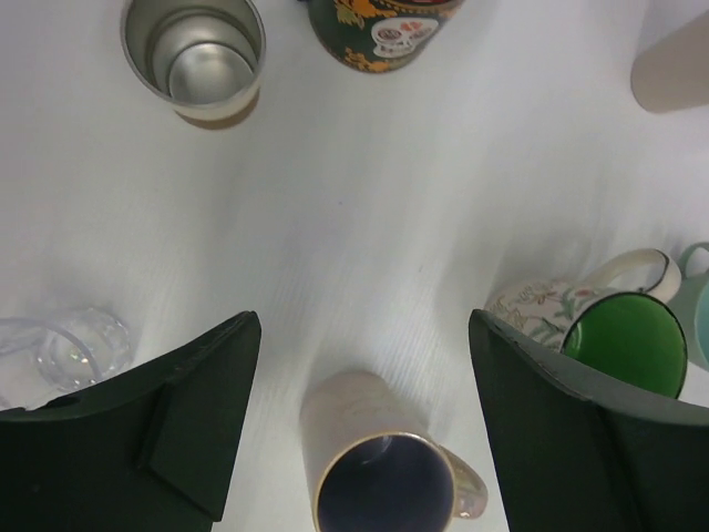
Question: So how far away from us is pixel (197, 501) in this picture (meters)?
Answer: about 0.097m

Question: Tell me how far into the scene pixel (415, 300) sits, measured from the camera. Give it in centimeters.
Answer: about 36.4cm

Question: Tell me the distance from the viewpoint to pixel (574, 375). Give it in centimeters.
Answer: about 8.8cm

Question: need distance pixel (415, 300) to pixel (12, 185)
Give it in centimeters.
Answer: about 30.9cm

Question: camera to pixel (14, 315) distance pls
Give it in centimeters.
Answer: about 30.4cm

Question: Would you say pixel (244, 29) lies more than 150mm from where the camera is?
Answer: yes

